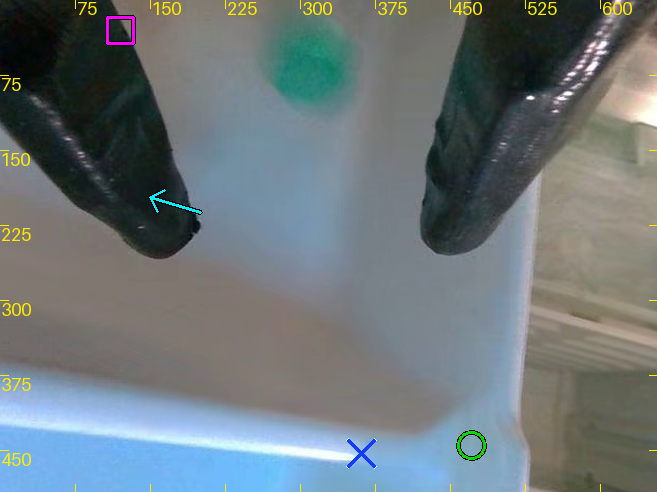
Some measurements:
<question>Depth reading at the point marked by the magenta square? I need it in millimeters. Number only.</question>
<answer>72</answer>
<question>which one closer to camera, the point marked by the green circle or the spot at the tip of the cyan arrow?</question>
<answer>spot at the tip of the cyan arrow</answer>
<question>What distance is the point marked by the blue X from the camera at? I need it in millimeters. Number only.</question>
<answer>108</answer>
